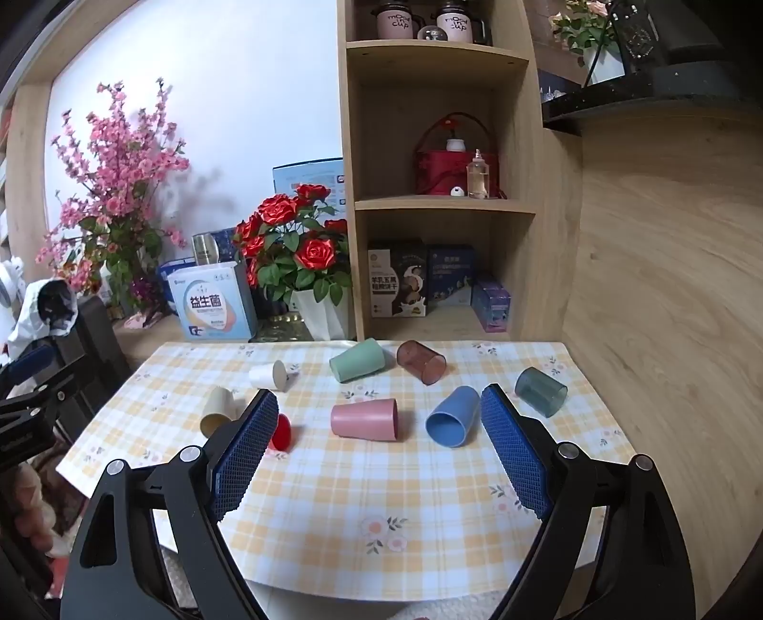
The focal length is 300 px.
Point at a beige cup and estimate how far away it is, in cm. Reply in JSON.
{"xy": [218, 409], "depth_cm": 45.0}
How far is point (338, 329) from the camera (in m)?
0.754
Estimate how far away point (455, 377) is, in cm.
61.6
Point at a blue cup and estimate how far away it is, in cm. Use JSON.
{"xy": [443, 431], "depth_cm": 47.0}
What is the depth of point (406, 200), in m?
0.583
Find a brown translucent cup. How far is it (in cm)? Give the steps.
Pixel: (417, 358)
Opposite edges: (401, 344), (441, 376)
Apparent size = √((441 - 401)² + (376 - 344)²) = 51 px
Real size ≈ 11.1 cm
Distance from the camera = focal length × real size / apparent size = 300 × 11.1 / 51 = 65.3 cm
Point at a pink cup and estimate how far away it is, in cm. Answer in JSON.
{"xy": [372, 420], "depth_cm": 44.5}
